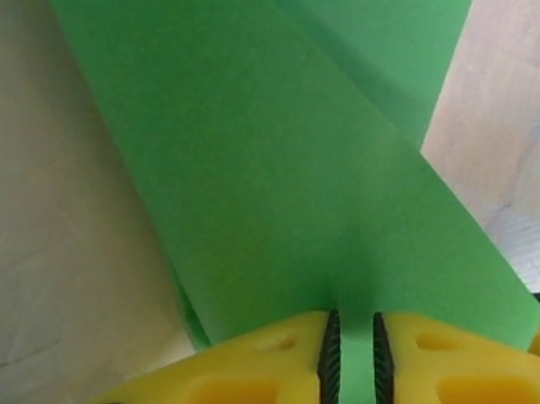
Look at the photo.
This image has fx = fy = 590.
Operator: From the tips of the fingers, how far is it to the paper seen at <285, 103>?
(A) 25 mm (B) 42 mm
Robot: (B)
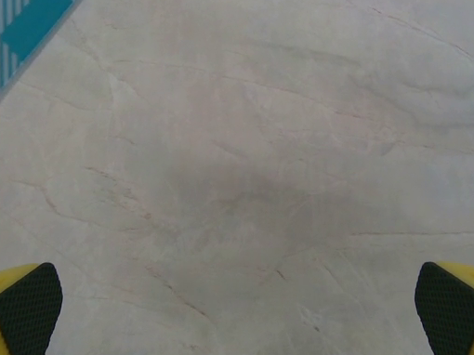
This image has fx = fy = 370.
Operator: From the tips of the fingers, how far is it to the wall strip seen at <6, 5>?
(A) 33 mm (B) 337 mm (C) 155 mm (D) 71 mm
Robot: (B)
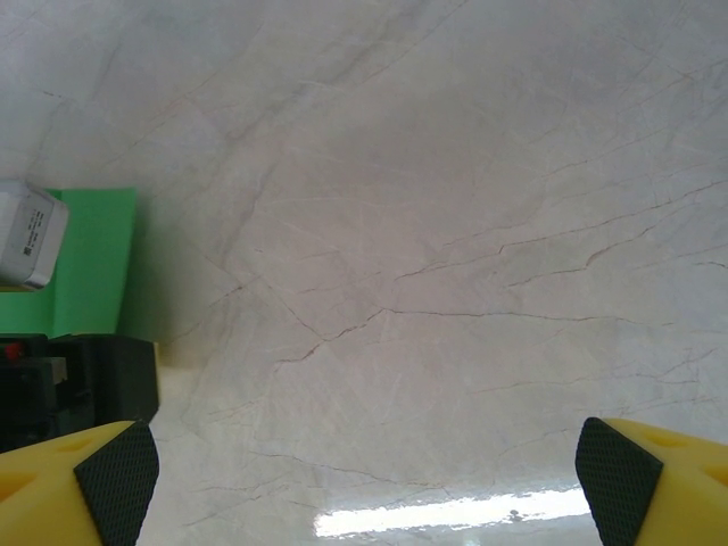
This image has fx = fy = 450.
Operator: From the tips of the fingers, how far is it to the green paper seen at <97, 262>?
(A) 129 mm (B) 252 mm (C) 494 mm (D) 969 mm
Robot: (B)
